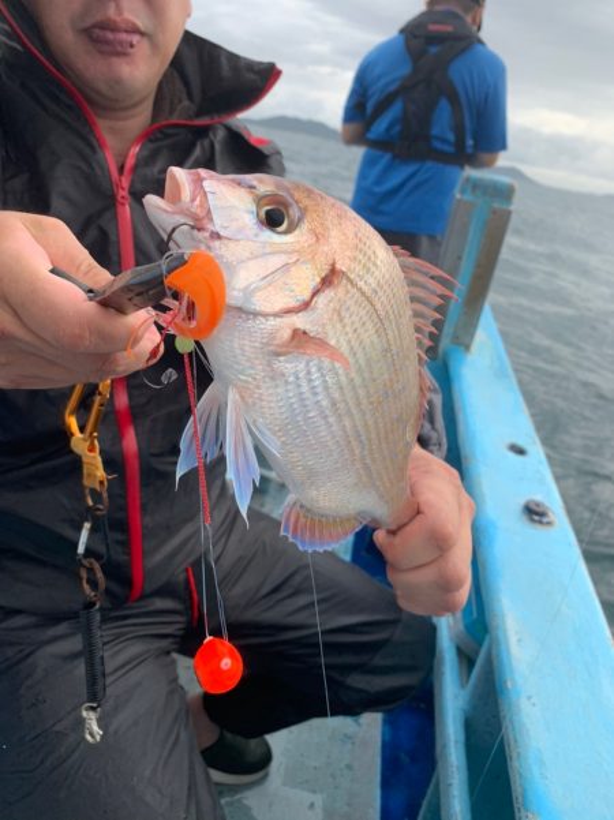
For the black shoe located at [238, 759], the width is 8.9 cm.
The camera is separated from the black pliers located at [131, 285] by 74.2 cm.
From the viewpoint of this photo, the black shoe located at [238, 759] is 133.8 cm away.
